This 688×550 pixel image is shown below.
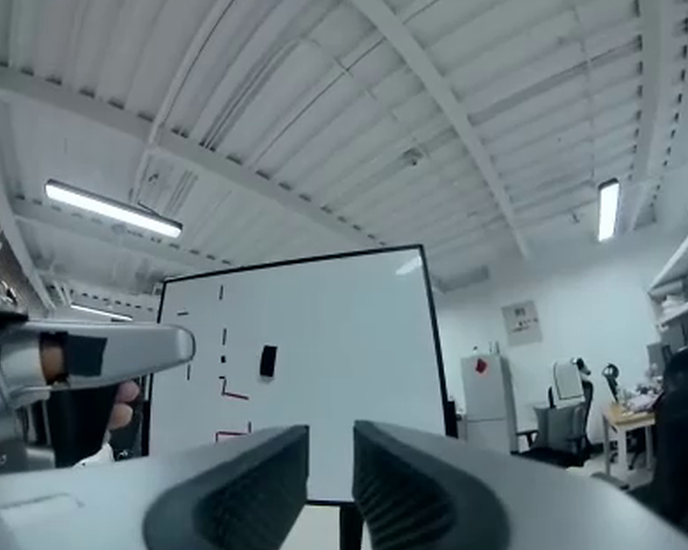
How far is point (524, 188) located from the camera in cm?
244.1

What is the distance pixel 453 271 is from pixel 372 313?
3722mm

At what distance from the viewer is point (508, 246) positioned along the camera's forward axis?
3614 mm

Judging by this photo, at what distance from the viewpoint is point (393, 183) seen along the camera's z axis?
2.409 meters

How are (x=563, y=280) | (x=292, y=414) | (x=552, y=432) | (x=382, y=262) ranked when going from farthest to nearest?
(x=563, y=280) > (x=552, y=432) > (x=382, y=262) > (x=292, y=414)

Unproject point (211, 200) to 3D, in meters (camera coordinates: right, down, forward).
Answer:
(-1.295, -0.745, 2.407)

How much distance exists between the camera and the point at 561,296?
302.3 cm

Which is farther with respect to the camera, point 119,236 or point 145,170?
point 119,236

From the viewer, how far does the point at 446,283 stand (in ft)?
14.272

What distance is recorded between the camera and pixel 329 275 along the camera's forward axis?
3.360 feet

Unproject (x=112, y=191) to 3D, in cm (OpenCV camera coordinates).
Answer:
(-223.9, -84.6, 202.8)

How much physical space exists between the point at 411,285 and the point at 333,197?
5.912ft

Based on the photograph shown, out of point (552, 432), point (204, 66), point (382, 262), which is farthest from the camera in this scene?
point (552, 432)

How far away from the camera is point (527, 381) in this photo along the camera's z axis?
3.037 meters

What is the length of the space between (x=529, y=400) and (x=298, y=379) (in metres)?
3.575

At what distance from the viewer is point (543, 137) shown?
1856mm

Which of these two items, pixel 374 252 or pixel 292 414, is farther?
pixel 374 252

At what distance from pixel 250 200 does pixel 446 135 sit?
1.847m

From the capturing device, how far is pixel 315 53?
1320 millimetres

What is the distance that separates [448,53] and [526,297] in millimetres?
3222

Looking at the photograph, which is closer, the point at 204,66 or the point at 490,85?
the point at 204,66

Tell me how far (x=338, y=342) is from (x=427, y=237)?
2.714 m

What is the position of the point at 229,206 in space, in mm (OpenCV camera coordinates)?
(-1149, -706, 2511)
